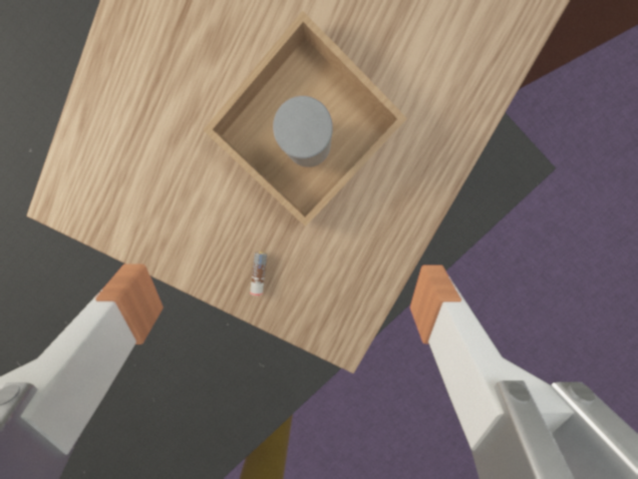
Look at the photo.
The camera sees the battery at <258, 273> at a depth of 329 millimeters.
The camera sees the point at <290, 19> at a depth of 301 millimeters.
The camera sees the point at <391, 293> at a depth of 344 millimeters.
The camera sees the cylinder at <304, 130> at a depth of 237 millimeters.
